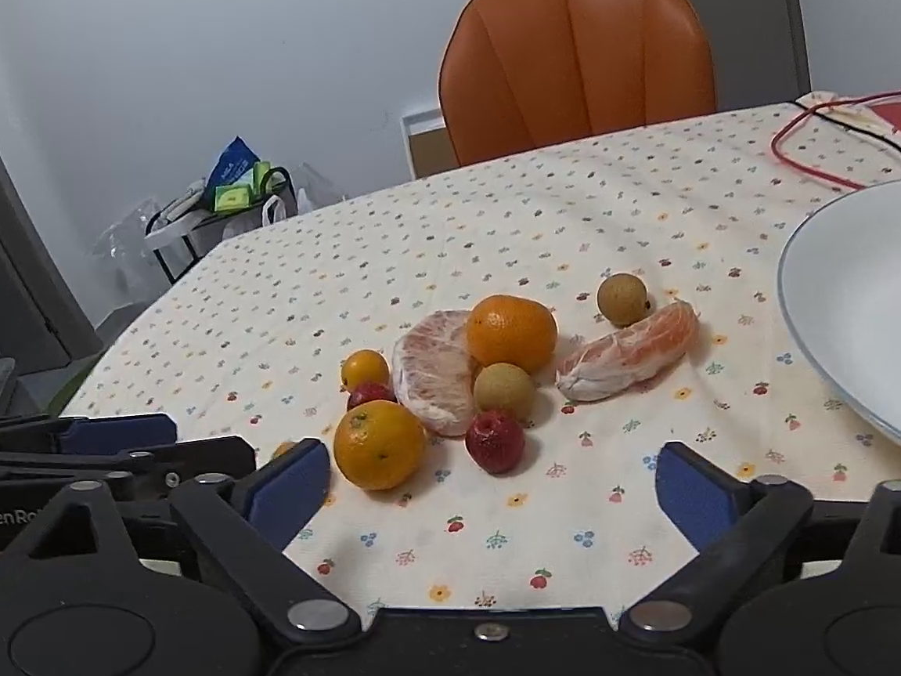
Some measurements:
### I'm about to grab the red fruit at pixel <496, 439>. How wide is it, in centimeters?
Approx. 2.5 centimeters.

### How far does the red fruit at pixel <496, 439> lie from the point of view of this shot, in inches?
Approx. 9.2 inches.

